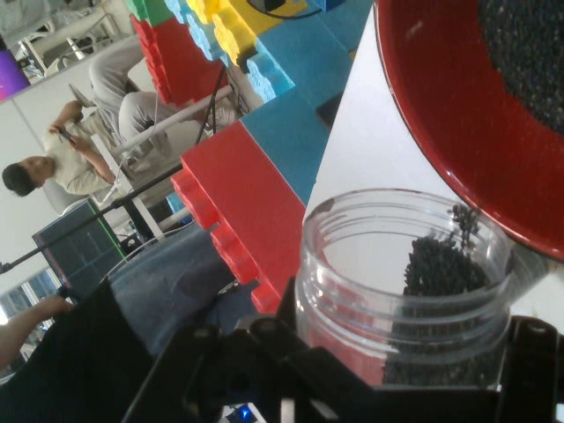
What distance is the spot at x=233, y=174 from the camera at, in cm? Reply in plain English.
In camera coordinates, the spot at x=233, y=174 has a depth of 106.3 cm.

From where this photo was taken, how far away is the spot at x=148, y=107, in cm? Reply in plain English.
The spot at x=148, y=107 is at a depth of 255.1 cm.

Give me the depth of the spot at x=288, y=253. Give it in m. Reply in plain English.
The spot at x=288, y=253 is at a depth of 1.014 m.

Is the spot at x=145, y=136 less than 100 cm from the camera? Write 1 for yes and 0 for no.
0

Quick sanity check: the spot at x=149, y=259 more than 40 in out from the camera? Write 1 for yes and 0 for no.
1

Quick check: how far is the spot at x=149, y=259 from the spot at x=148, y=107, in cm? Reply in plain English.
The straight-line distance between the spot at x=149, y=259 and the spot at x=148, y=107 is 152.1 cm.

